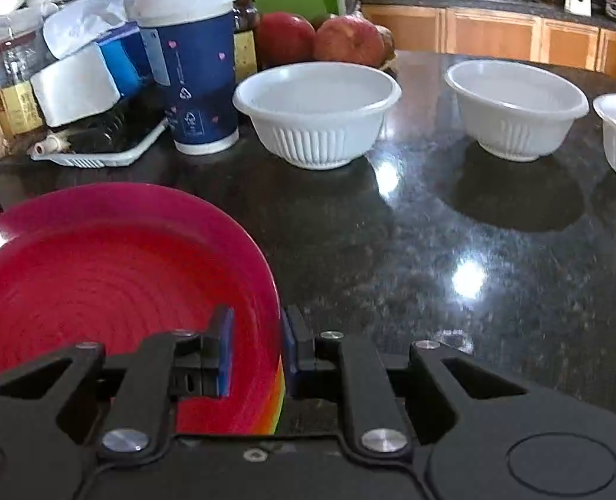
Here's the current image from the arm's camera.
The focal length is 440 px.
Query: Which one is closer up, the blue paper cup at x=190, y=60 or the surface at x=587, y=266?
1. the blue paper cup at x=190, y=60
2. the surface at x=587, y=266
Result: 2.
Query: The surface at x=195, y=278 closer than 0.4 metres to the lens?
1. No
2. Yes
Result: 2.
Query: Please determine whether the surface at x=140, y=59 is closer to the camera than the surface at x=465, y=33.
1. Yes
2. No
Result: 1.
